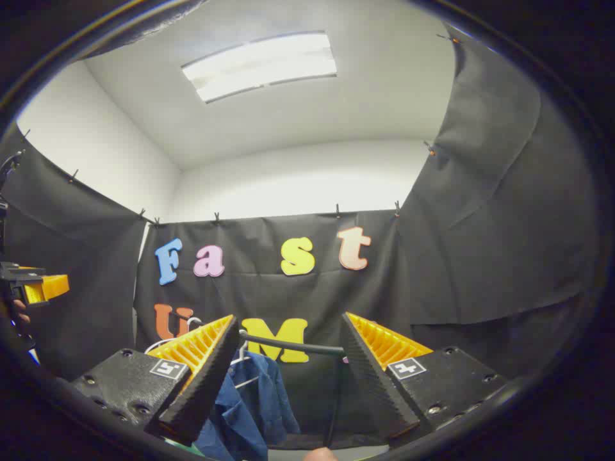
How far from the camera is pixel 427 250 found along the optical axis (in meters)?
0.823

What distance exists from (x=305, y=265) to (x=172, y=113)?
252.3 centimetres

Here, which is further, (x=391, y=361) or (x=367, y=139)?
(x=367, y=139)

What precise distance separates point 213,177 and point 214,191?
32.5 cm

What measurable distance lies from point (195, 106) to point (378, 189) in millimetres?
2275

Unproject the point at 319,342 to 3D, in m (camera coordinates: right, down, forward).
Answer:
(0.073, 0.633, 0.892)

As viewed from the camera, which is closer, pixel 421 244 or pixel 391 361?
pixel 391 361

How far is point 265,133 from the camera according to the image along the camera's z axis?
7.316 ft

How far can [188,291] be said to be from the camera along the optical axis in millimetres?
1069

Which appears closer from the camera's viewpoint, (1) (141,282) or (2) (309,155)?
(1) (141,282)

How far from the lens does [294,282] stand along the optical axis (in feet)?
3.479

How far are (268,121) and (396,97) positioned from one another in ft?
4.938

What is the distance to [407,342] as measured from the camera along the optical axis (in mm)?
93

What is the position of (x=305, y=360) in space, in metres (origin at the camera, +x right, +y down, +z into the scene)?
(0.007, 0.732, 0.833)

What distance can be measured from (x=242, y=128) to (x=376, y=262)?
2.233 metres

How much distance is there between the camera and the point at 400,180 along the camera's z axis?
1893mm

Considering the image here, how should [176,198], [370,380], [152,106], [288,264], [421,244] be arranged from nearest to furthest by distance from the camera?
[370,380] → [421,244] → [288,264] → [152,106] → [176,198]

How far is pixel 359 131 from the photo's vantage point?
2186 millimetres

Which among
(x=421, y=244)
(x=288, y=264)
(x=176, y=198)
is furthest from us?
(x=176, y=198)

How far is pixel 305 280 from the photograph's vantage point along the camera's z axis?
1060mm

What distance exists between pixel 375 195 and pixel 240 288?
1.488 m

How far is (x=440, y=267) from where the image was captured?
70.0cm

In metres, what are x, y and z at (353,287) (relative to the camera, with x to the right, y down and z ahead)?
(0.248, 0.338, 1.024)
